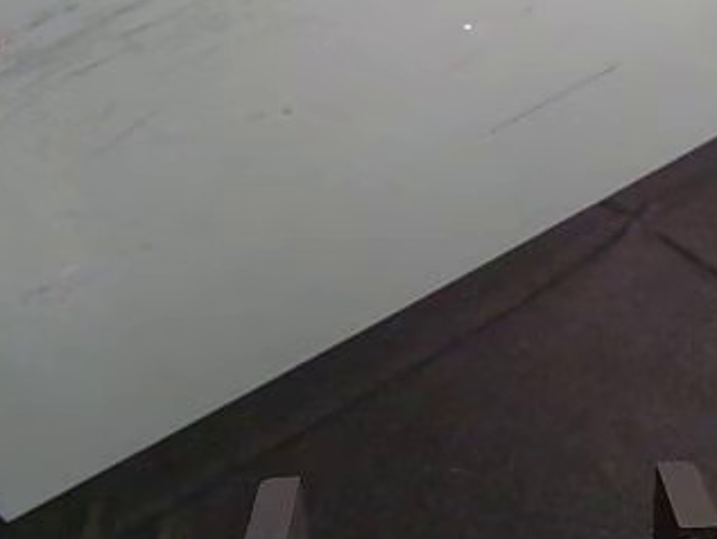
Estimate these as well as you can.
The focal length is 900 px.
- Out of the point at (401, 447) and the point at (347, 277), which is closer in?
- The point at (401, 447)
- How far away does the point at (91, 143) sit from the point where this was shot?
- 66.3 centimeters
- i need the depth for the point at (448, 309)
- 56.9 centimeters
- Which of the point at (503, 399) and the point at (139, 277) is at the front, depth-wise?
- The point at (503, 399)
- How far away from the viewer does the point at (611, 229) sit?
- 56.2 centimeters
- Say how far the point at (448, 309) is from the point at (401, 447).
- 11.1 centimeters
